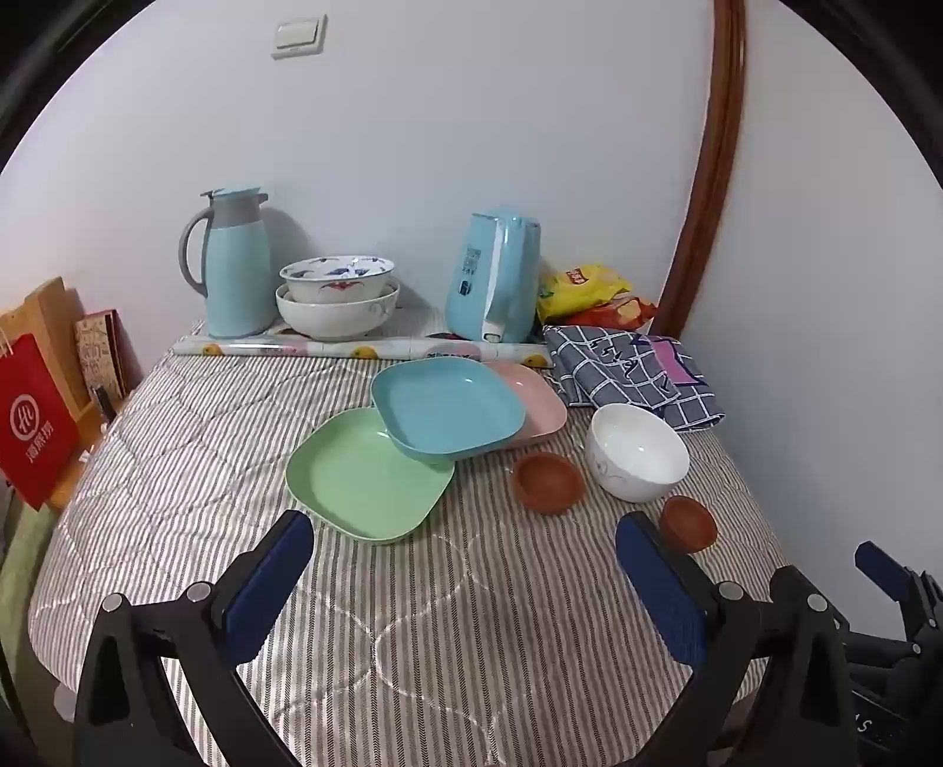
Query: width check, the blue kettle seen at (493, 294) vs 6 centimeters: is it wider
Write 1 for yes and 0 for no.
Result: 1
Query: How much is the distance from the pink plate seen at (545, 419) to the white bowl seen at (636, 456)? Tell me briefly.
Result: Somewhere around 12.0 centimeters.
